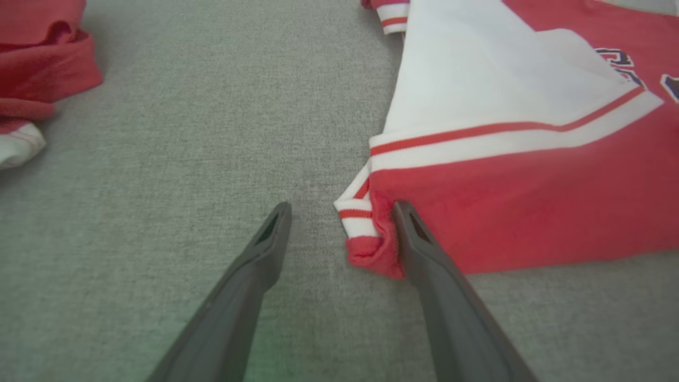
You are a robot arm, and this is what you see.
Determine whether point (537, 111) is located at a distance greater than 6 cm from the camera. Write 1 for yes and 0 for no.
1

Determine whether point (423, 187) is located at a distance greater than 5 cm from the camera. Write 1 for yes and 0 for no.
1

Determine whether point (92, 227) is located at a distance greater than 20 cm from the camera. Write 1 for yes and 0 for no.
0

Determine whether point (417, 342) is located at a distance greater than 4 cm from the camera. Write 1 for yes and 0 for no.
1

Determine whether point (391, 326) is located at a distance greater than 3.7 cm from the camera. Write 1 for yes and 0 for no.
1

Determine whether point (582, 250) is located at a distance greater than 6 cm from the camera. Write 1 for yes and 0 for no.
1

